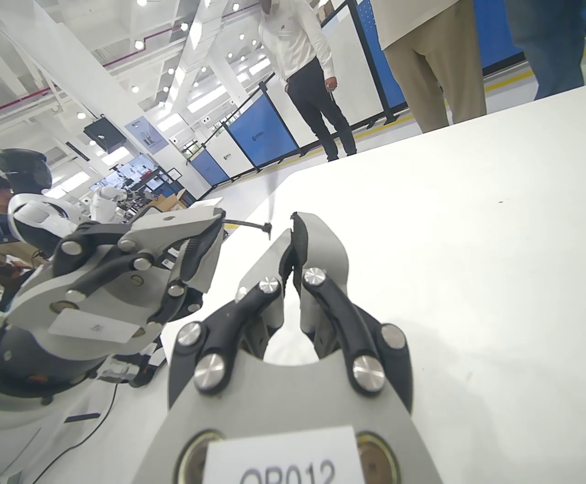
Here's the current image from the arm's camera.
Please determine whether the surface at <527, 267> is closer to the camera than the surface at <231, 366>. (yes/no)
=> No
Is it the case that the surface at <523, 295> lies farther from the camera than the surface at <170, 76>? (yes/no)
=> No
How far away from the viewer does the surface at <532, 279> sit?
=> That's 0.160 metres.
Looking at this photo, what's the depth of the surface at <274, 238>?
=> About 0.443 metres.
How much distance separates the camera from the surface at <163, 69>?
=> Roughly 4.735 metres from the viewpoint.
